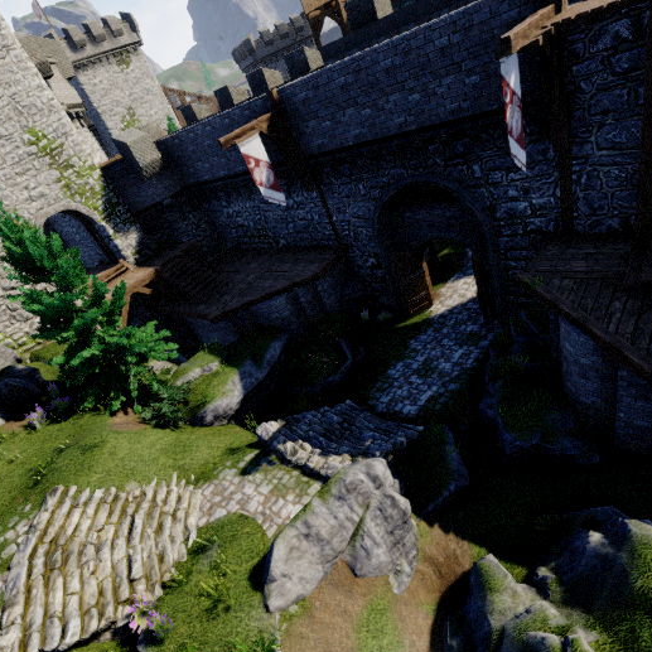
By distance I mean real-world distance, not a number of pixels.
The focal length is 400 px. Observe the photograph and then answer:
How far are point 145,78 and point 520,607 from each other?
6489 cm

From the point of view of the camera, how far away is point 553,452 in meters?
11.2

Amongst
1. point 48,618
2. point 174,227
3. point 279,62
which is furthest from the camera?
point 279,62

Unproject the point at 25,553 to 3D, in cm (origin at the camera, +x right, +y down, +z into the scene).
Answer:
(-712, 539, 937)

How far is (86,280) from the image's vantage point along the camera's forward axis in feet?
49.2

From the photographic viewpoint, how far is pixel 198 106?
26066 mm

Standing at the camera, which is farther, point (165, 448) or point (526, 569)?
point (165, 448)

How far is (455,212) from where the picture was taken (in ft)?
53.8

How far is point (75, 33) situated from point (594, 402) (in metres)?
60.9

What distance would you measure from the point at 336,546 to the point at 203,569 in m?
3.21

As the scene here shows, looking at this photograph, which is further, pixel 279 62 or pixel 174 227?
pixel 279 62

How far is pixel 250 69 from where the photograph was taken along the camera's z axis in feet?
220

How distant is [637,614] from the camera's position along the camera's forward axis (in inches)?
235

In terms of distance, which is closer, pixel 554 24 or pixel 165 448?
pixel 554 24

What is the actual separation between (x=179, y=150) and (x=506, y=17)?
55.2ft

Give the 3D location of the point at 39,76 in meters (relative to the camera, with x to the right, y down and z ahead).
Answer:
(-13.25, -11.51, 19.25)

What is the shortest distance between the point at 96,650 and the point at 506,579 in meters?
8.67

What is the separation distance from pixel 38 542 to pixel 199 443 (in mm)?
4756

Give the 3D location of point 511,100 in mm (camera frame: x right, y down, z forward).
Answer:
(4235, -5143, 9442)

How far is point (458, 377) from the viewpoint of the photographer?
1512cm

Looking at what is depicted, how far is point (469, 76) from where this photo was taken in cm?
1193

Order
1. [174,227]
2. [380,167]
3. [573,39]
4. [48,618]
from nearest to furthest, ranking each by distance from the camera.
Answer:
1. [48,618]
2. [573,39]
3. [380,167]
4. [174,227]

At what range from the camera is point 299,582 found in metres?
8.42
